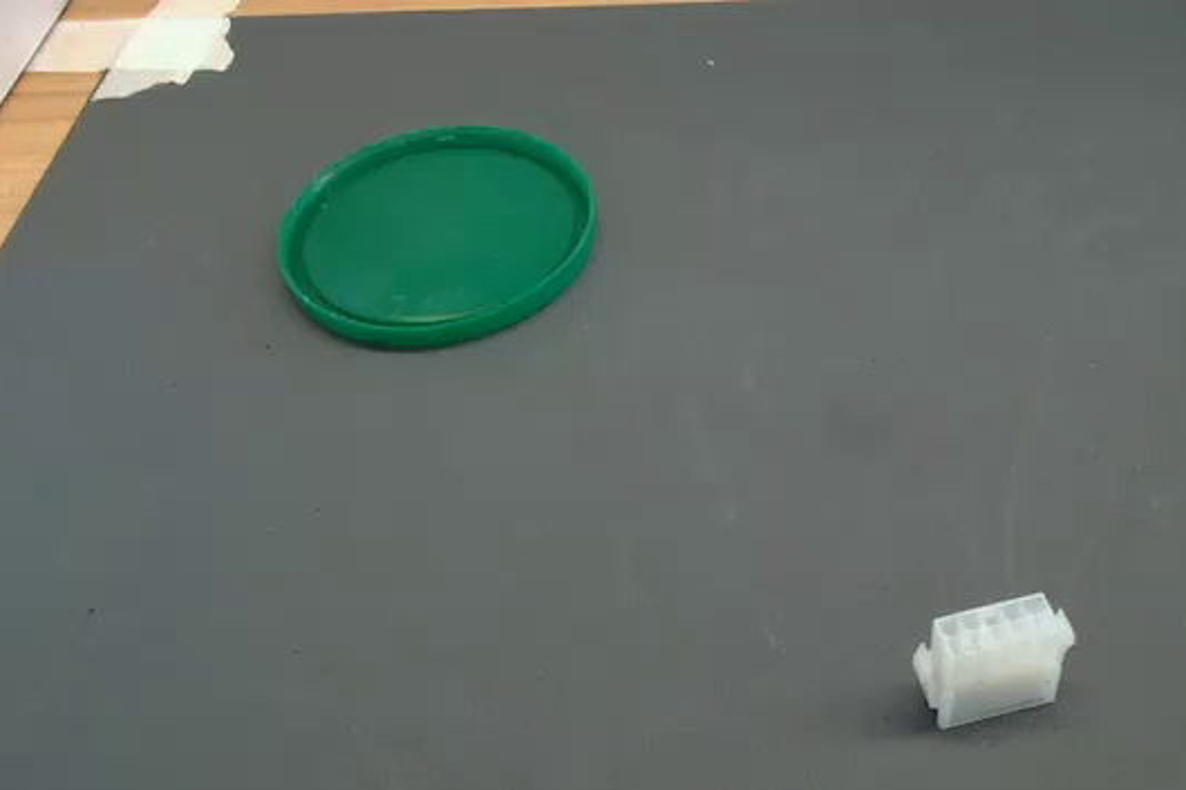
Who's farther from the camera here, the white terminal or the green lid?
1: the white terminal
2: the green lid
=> 2
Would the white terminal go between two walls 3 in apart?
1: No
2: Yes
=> 2
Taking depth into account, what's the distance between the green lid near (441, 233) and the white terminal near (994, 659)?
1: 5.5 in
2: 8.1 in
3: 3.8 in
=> 2
